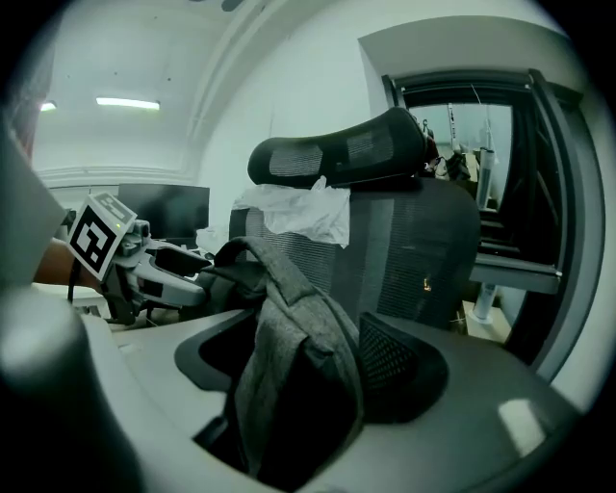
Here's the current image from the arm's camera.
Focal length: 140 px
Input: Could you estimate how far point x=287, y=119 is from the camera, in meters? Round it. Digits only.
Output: 0.62
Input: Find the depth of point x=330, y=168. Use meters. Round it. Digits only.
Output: 0.29
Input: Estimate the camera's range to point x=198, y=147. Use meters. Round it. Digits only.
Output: 2.81
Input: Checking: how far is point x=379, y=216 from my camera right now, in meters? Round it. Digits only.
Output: 0.24
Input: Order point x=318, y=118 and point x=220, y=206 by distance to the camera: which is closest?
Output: point x=318, y=118
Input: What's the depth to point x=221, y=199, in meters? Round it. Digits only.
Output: 1.32
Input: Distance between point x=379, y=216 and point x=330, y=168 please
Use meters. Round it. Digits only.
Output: 0.14
